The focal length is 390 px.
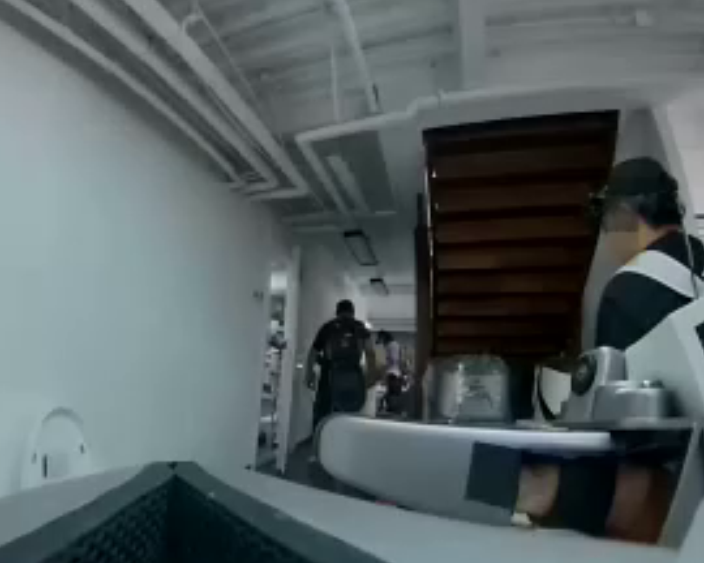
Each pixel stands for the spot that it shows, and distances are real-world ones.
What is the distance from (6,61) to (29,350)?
1183 millimetres

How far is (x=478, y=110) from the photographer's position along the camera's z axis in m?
2.340

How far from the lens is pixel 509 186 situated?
2937mm

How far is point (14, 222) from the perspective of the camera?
3.421 ft

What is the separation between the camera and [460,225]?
3211 mm

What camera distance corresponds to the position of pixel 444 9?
187.2 centimetres

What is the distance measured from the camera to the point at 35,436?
1005 mm

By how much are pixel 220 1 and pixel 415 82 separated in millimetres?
1255

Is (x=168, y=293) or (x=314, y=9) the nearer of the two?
(x=314, y=9)

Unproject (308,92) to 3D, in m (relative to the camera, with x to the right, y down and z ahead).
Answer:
(-0.201, -1.175, 2.380)

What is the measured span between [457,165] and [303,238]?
6.426 ft

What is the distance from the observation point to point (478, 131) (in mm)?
2645

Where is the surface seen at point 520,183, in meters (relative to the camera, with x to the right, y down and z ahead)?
(1.203, -0.656, 2.923)

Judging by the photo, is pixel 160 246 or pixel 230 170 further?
pixel 230 170

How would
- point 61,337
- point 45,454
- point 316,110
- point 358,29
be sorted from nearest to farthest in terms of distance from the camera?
point 45,454, point 61,337, point 358,29, point 316,110

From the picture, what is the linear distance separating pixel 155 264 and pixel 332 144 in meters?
1.478

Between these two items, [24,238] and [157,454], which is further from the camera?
[157,454]

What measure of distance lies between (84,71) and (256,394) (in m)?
2.652

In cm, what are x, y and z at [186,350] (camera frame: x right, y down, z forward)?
(-93.6, 42.2, 216.2)

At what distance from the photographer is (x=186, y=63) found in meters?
1.519

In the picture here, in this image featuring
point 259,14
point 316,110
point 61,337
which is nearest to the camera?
point 61,337

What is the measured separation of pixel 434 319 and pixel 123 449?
285.6cm

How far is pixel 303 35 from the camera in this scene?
191.4 cm
